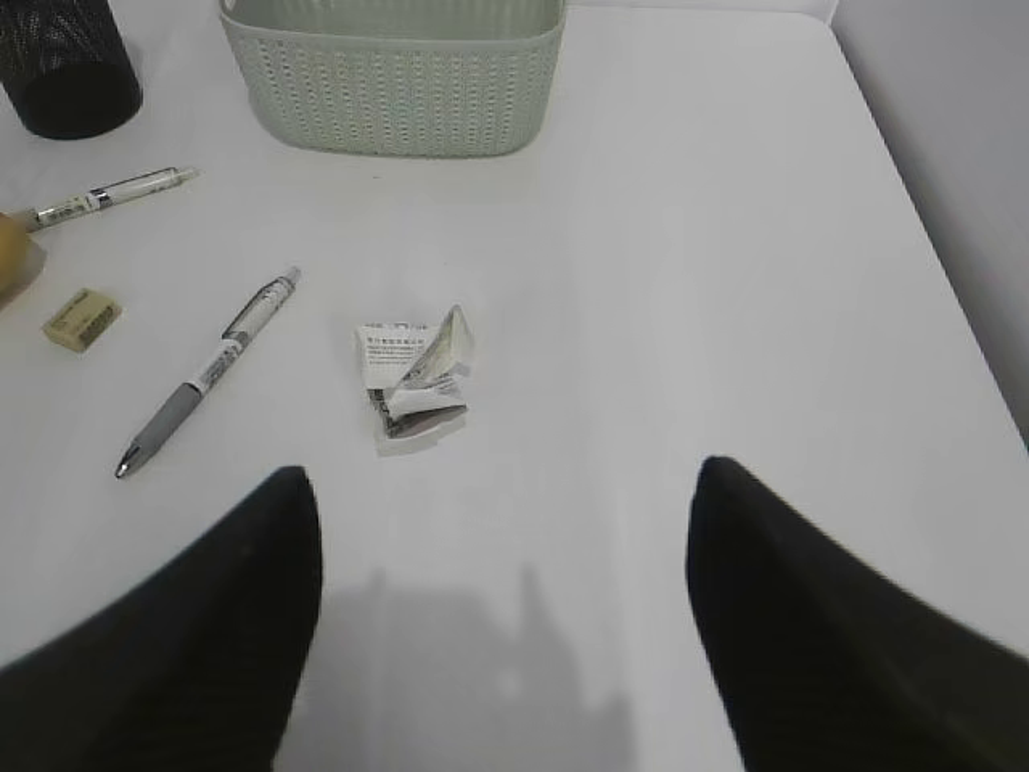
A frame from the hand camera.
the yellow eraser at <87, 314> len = 1.3 inches.
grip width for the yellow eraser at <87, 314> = 0.9 inches.
